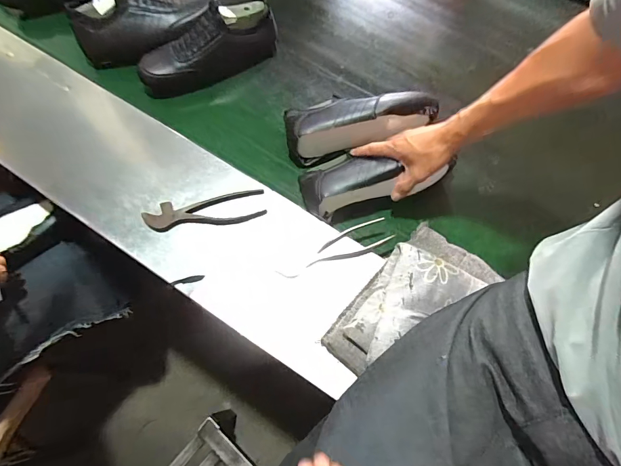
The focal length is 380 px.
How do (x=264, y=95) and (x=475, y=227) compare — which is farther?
(x=264, y=95)

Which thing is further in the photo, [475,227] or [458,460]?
[475,227]

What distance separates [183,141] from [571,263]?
623 mm

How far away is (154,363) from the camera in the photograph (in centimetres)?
125.3

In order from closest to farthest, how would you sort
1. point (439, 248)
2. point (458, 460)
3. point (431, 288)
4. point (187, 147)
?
point (458, 460) < point (431, 288) < point (439, 248) < point (187, 147)

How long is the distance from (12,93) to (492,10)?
1.007m

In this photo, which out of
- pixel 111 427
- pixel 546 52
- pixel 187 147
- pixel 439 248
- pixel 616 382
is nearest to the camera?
pixel 616 382

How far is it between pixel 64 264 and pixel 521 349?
0.832 metres

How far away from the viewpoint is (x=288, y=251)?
60.3 centimetres

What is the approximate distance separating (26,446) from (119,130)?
37.31 inches

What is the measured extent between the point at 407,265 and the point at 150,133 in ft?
1.698

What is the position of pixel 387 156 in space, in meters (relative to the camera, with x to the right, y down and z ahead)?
(0.126, -0.123, 0.619)

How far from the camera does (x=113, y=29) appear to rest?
0.778 meters

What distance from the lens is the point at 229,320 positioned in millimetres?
560

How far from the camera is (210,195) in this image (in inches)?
25.55

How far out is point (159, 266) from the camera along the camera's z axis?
1.995 feet

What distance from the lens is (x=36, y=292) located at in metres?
0.760

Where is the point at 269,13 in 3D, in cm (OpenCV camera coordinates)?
(-7.7, -42.0, 75.2)

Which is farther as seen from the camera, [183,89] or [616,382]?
[183,89]

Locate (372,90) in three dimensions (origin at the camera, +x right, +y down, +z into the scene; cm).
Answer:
(12.7, -28.8, 78.0)

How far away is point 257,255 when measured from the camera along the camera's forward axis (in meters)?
0.601

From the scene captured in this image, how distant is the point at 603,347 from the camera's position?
294 millimetres

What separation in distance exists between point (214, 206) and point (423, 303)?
1.205ft
